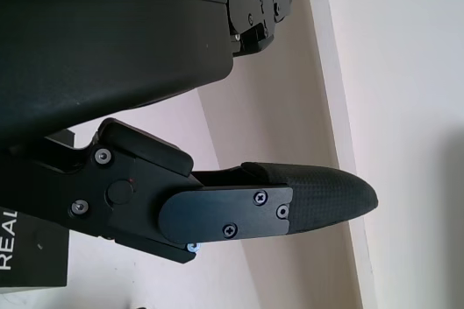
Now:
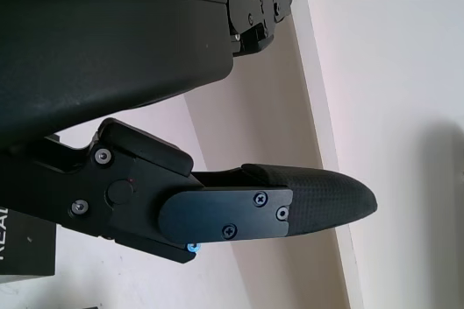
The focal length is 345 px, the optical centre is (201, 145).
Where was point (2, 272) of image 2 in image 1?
[9, 284]
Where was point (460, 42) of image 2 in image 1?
out of view
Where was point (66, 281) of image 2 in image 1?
[77, 290]
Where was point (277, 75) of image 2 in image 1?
[293, 74]
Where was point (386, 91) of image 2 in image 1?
[407, 91]
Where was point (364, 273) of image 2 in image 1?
[380, 280]
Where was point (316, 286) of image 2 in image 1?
[330, 293]
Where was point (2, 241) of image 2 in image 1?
[10, 248]
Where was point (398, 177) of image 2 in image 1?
[418, 180]
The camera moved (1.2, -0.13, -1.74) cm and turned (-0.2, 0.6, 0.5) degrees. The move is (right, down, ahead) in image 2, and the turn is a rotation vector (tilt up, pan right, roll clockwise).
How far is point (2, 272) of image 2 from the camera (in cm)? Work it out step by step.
Same point in image 1: (9, 284)
Lens distortion: small
With the camera's turn undone = (9, 284) rotated by (0.2, -0.6, -0.5) degrees = (6, 285)
Parallax in y = 285 − 272 = 13 px
Pixels from centre = 285 − 145 = 140 px
Depth = (focal length × move down − pixels from centre × move ahead) / parallax = (345 × (-0.13) − 140 × (-1.74)) / 13 = (-44.85 − (-243.6)) / 13 = 198.75 / 13 = 15.3 cm
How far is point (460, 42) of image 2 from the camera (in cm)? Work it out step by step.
Same point in image 1: out of view, so can't triangulate
Estimated depth ≈ 44.0 cm
